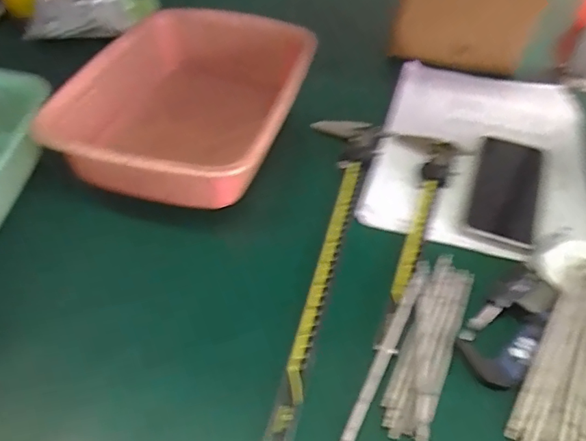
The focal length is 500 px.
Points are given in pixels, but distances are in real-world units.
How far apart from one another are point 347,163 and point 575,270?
234mm

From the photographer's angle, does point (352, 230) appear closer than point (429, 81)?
Yes

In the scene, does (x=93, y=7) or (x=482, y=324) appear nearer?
(x=482, y=324)

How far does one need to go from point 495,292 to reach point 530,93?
32.3cm

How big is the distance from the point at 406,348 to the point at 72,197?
1.062 feet

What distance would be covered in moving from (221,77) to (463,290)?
14.34 inches

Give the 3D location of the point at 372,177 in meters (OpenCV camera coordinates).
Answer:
(0.084, -0.046, 0.525)

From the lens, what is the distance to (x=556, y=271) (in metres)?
0.43

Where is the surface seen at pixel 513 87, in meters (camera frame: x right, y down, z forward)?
(0.283, -0.171, 0.642)

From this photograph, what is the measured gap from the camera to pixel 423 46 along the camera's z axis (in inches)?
29.29

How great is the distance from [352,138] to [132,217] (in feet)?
0.82

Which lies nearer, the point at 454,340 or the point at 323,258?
the point at 454,340

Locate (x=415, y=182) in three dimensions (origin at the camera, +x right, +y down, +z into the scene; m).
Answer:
(0.129, -0.040, 0.523)

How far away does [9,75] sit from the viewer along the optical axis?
0.46 m

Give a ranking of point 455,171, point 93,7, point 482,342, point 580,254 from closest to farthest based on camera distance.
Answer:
point 482,342 → point 580,254 → point 455,171 → point 93,7

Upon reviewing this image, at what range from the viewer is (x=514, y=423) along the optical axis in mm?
362

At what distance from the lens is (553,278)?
42.6 centimetres

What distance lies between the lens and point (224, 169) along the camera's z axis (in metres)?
0.41

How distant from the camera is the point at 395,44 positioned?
0.74 metres

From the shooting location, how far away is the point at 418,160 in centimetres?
54.1

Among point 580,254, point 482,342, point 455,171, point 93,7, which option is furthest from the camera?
point 93,7

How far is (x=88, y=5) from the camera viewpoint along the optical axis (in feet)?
1.97

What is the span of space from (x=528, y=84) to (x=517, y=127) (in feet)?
0.30
